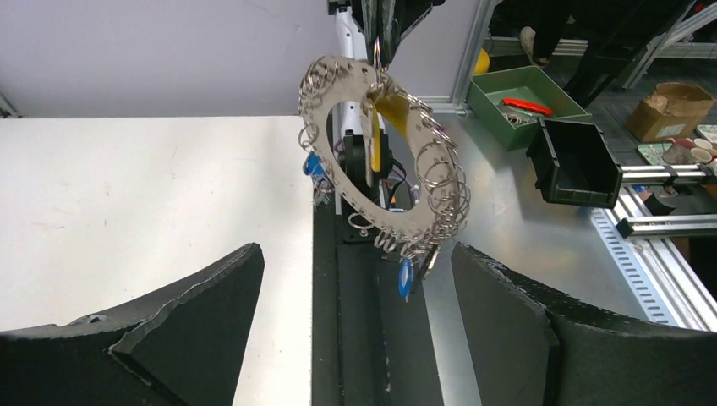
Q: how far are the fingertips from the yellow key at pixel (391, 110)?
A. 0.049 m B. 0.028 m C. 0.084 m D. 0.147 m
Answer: C.
